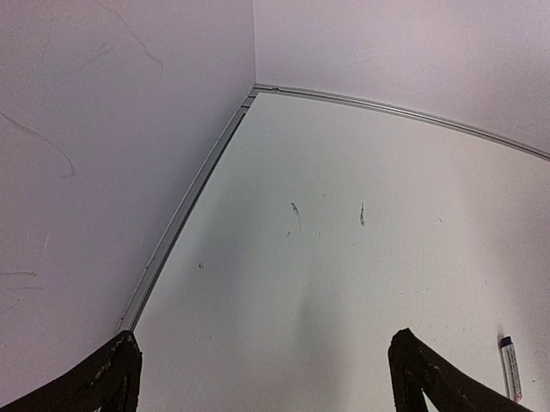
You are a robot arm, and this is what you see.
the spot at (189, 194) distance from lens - 30 cm
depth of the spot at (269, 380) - 17 cm
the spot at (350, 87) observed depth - 42 cm
